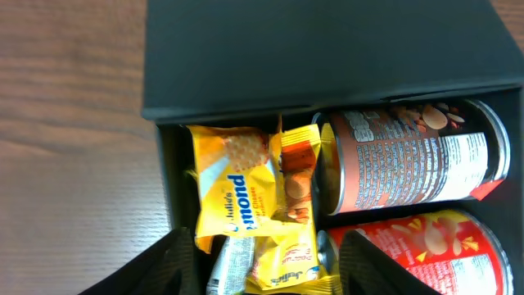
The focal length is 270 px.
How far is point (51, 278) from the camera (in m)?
0.202
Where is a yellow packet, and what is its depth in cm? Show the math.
Position in the image: (237, 152)
Opposite edges: (243, 127), (250, 235)
Apparent span = sqrt((250 - 243)^2 + (235 - 127)^2) = 108 px
Real span: about 5.8 cm
Distance = focal length * real span / apparent span = 270 * 5.8 / 108 = 14.5 cm
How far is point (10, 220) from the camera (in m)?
0.195
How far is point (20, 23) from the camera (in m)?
0.185
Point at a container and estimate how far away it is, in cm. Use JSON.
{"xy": [415, 152], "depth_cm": 14.7}
